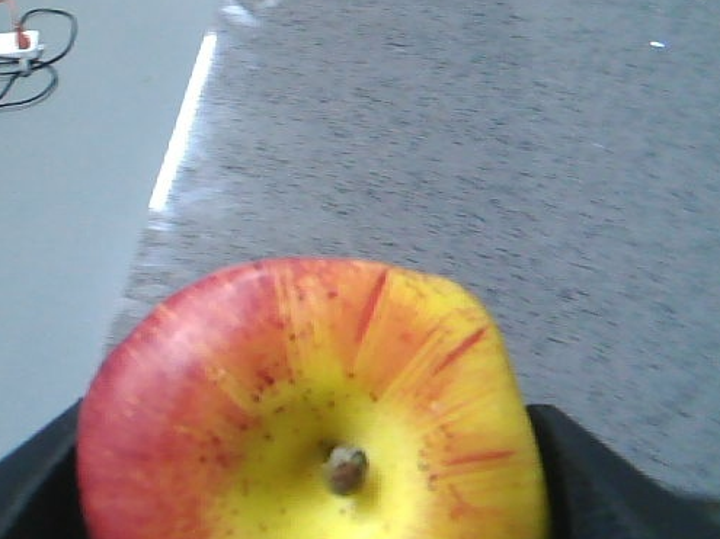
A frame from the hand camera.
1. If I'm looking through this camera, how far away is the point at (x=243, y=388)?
about 0.093 m
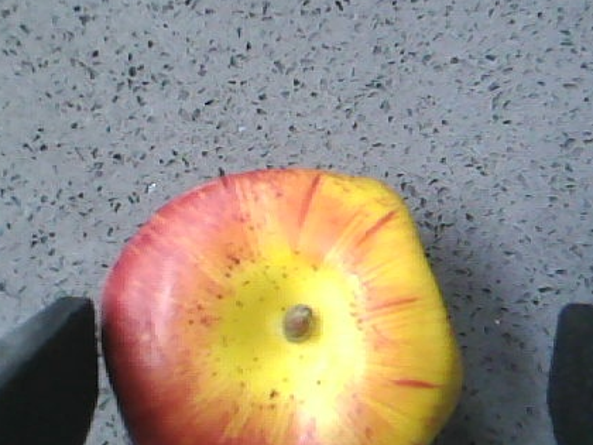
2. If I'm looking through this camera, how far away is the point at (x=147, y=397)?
about 0.119 m
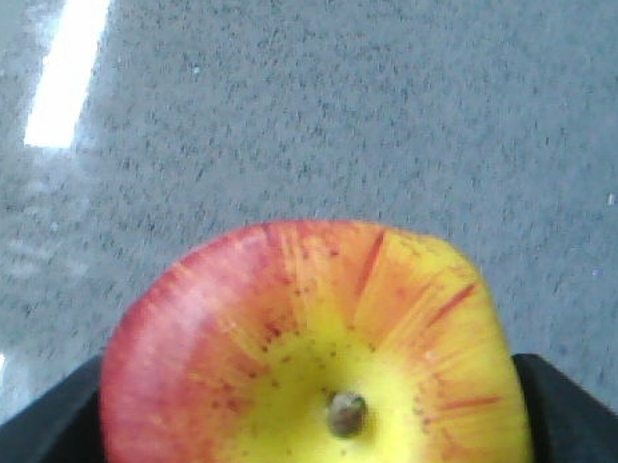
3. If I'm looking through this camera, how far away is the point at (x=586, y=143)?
about 0.423 m
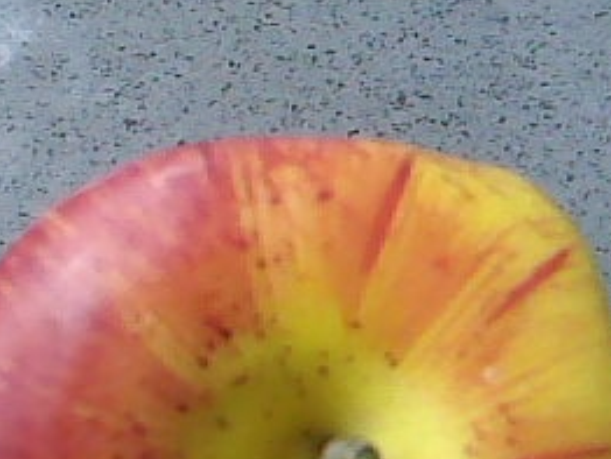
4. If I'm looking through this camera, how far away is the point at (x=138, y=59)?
about 0.385 m
